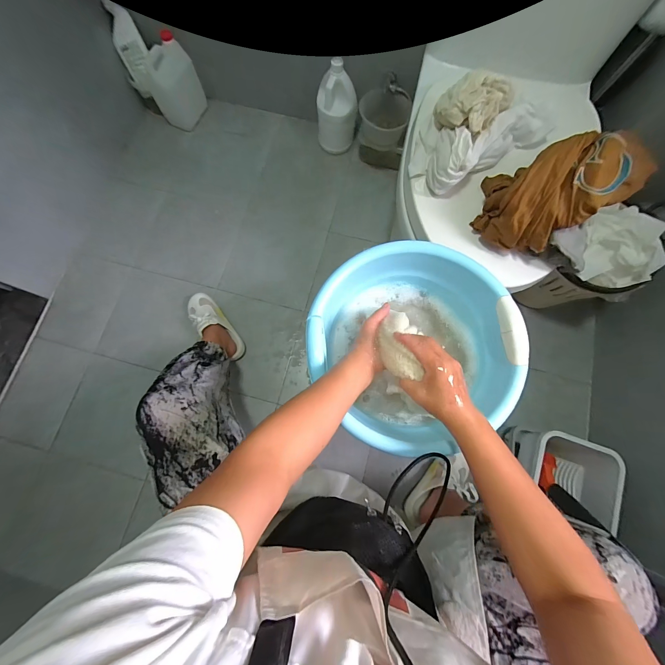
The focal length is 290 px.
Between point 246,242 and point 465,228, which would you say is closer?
point 465,228

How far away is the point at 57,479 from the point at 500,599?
3.696 ft

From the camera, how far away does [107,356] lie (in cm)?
93.7

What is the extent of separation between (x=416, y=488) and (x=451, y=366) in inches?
22.40

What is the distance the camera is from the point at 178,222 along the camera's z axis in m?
1.07

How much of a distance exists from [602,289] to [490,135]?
0.46 meters

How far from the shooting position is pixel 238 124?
1.14 metres

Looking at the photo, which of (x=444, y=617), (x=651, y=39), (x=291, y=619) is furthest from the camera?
(x=651, y=39)

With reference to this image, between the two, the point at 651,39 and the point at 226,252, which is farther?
the point at 226,252

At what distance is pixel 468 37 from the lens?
2.169ft

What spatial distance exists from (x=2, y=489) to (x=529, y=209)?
55.75 inches

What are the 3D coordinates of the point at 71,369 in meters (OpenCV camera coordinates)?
(-0.803, 0.115, 0.903)

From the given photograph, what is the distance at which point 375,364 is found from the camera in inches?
17.93

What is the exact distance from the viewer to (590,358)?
0.91 meters

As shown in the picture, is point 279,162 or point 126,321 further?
point 279,162

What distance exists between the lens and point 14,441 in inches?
32.89

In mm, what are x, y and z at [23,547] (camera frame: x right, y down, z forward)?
(-823, 574, 783)

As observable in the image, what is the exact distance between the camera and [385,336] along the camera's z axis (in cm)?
45.1

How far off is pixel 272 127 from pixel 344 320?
981mm

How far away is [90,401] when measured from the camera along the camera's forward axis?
905mm

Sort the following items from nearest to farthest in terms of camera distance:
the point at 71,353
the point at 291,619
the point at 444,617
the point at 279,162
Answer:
the point at 291,619 → the point at 444,617 → the point at 71,353 → the point at 279,162

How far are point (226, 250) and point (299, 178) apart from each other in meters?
0.39

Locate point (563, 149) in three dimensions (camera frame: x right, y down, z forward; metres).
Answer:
(0.335, -0.265, 0.426)
